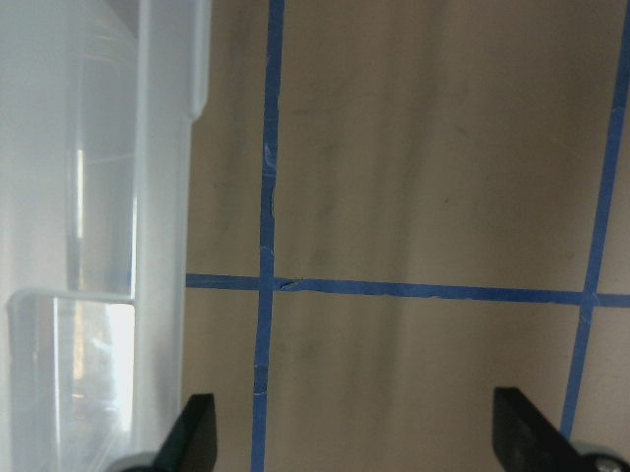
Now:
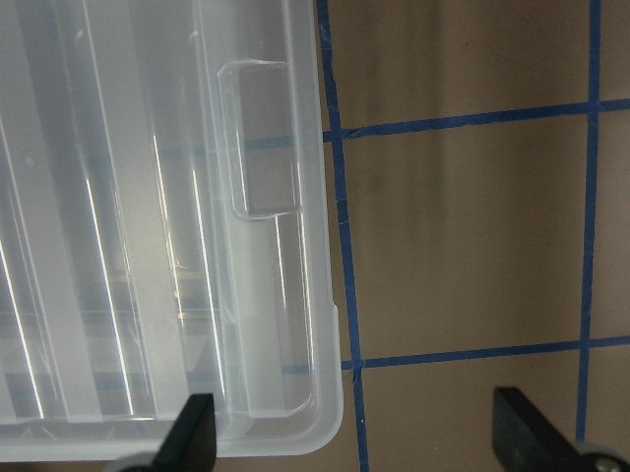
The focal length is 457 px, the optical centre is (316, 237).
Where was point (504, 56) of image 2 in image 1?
[491, 222]
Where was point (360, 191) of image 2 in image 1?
[288, 357]
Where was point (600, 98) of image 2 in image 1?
[598, 290]
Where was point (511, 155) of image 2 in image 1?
[483, 341]
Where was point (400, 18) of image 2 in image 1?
[369, 154]
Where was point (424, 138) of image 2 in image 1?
[379, 304]
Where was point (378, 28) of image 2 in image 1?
[340, 161]
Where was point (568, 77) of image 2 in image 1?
[564, 259]
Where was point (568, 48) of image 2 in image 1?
[569, 226]
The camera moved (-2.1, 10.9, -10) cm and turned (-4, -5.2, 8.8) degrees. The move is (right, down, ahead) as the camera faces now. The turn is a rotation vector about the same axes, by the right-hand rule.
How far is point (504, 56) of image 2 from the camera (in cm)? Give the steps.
Same point in image 1: (491, 222)
Lens distortion: small
Corrected for the turn = (491, 222) rotated by (4, 5.2, -8.8) degrees = (535, 158)
Shift in y = 158 - 56 = 102 px
Pixels from centre = 158 - 237 = -79 px
Depth = (focal length * move down - pixels from centre * move ahead) / shift = (457 * 10.9 - (-79) * (-10)) / 102 = (4981.3 - 790) / 102 = 4191.3 / 102 = 41.1 cm
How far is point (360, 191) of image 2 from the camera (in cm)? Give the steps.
Same point in image 1: (288, 357)
Lens distortion: small
Corrected for the turn = (288, 357) rotated by (4, 5.2, -8.8) degrees = (345, 323)
Shift in y = 323 - 191 = 132 px
Pixels from centre = 323 - 237 = 86 px
Depth = (focal length * move down - pixels from centre * move ahead) / shift = (457 * 10.9 - 86 * (-10)) / 132 = (4981.3 - (-860)) / 132 = 5841.3 / 132 = 44.3 cm
